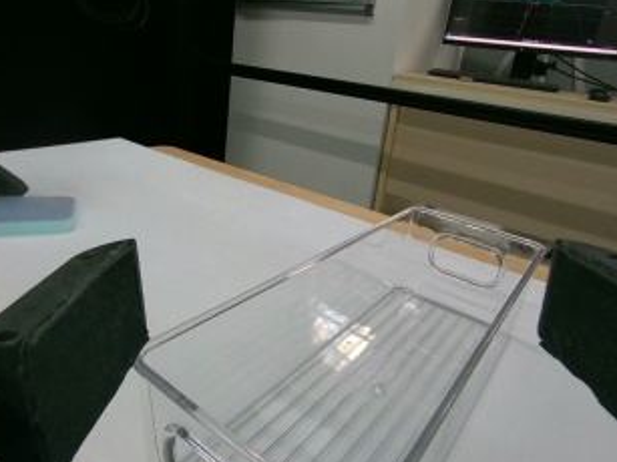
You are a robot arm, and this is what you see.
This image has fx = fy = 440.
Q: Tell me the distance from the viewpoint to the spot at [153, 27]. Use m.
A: 1.55
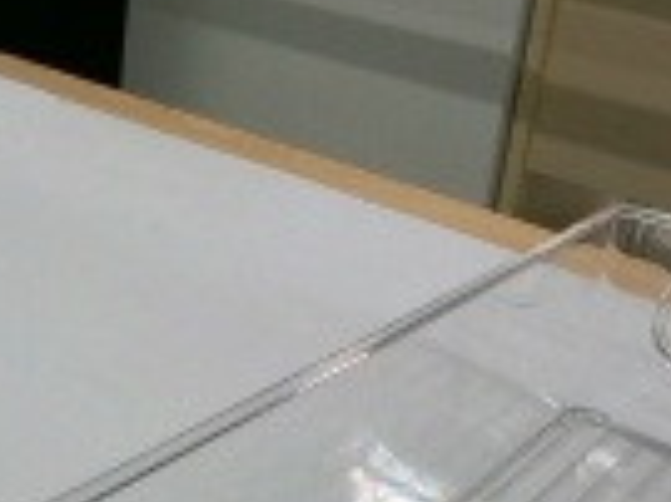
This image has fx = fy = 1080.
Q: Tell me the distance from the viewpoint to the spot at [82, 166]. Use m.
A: 0.53
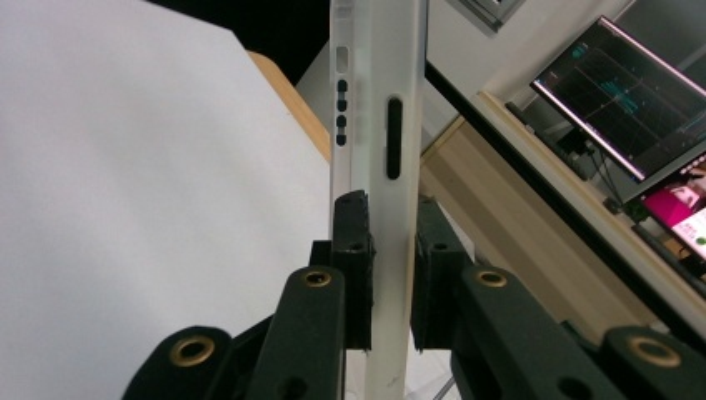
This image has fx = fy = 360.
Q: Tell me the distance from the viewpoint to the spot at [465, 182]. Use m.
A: 1.42
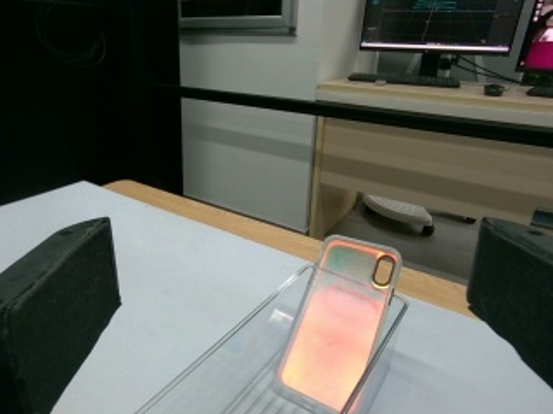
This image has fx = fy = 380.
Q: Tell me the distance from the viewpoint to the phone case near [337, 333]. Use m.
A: 0.32
